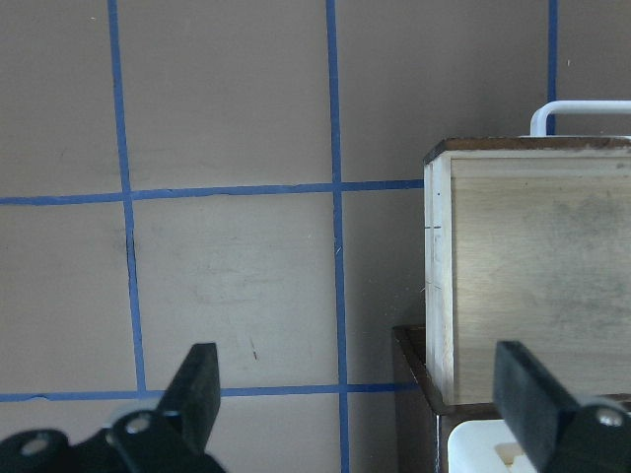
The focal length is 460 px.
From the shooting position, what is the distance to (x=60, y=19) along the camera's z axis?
20.04 inches

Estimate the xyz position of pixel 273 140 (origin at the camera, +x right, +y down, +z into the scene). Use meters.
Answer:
(-0.056, -0.107, 0.519)

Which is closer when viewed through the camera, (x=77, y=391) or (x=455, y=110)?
(x=455, y=110)

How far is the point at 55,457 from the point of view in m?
0.09

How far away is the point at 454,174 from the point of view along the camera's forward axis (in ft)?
1.32

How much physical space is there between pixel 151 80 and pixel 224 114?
90 mm

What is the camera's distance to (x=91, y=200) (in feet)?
1.73

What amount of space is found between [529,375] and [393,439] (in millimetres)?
479

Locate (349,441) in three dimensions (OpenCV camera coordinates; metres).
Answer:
(0.031, 0.247, 0.551)

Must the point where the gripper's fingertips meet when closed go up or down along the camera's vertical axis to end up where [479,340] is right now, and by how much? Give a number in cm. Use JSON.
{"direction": "down", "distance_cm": 5.4}

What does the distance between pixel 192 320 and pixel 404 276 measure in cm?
25.2

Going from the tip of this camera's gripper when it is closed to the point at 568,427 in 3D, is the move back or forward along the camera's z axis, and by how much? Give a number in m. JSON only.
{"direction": "back", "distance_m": 0.062}

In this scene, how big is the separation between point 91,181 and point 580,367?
53.6 centimetres

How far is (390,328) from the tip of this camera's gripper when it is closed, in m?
0.39

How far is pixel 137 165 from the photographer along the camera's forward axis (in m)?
0.52

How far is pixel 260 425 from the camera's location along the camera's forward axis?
0.55m

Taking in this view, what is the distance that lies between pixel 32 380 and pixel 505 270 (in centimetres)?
54.8

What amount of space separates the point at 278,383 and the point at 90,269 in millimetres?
257

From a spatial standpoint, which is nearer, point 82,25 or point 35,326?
point 82,25

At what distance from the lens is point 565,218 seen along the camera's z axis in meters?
0.41

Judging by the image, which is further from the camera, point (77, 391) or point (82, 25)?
point (77, 391)

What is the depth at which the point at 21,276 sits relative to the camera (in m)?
0.54

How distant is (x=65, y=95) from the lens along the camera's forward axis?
51.7 cm

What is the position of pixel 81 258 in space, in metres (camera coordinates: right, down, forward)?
(-0.281, 0.027, 0.535)

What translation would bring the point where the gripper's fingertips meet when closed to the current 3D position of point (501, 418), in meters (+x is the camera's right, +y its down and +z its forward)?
(0.113, 0.089, 0.161)
